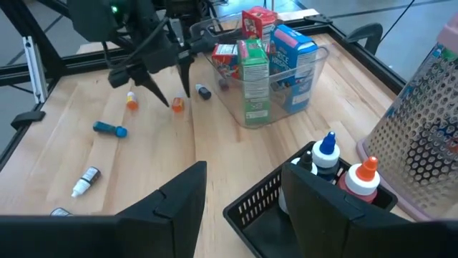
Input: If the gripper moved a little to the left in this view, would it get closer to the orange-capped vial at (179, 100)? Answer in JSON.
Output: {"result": "yes"}
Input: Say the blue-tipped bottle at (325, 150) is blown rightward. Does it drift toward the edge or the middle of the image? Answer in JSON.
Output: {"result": "the edge"}
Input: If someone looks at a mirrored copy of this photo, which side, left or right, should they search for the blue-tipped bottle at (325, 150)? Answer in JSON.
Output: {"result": "left"}
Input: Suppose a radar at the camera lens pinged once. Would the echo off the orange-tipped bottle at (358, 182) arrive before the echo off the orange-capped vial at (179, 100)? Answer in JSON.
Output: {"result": "yes"}
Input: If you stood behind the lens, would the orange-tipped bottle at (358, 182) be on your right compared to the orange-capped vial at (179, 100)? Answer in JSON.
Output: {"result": "yes"}
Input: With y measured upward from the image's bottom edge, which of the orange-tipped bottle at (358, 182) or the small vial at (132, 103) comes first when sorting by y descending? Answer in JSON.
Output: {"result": "the small vial"}
